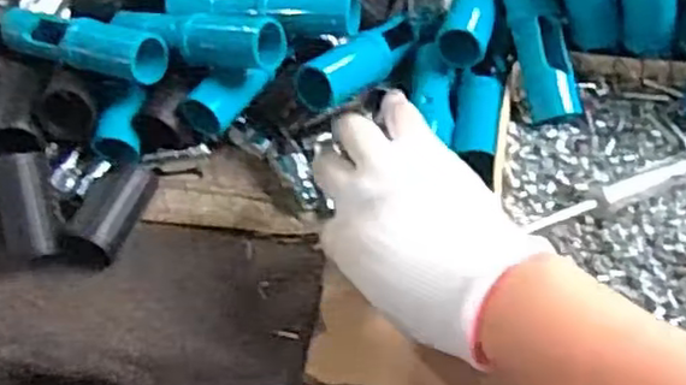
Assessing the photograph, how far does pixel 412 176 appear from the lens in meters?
0.388

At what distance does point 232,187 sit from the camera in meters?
0.521

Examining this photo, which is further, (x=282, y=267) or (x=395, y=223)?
(x=282, y=267)

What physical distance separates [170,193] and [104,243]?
6.4cm

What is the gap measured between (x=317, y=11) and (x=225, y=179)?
12.6cm

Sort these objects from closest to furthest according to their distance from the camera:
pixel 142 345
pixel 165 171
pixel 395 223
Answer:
pixel 395 223
pixel 142 345
pixel 165 171

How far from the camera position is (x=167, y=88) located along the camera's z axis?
50.2 cm

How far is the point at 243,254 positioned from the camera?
0.493 meters

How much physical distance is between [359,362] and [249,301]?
7.8 centimetres

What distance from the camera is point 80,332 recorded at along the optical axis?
470 mm

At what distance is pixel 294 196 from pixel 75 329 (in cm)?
15.3

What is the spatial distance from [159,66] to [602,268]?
0.931 feet

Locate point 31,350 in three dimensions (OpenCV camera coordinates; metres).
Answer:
(-0.180, 0.092, 0.459)

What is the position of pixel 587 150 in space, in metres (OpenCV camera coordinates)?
(0.145, -0.024, 0.472)

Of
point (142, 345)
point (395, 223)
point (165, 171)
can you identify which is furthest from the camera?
point (165, 171)

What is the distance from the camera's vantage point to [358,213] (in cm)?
38.2

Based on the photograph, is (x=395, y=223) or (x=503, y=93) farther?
(x=503, y=93)

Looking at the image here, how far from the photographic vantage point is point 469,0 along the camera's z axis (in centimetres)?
49.2

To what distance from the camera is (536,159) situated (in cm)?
46.3

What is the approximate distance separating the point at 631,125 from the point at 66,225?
34.7 cm

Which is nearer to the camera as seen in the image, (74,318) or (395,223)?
(395,223)

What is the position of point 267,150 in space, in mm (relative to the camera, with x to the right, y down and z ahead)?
(-49, -27, 518)

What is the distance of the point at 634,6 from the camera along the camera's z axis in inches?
18.05
